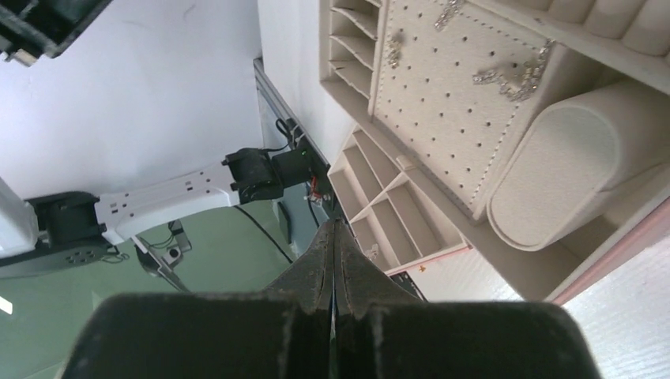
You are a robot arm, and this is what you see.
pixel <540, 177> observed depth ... 0.14 meters
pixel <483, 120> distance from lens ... 0.16 meters
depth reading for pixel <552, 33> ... 0.12 meters
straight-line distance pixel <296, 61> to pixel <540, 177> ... 0.48 meters
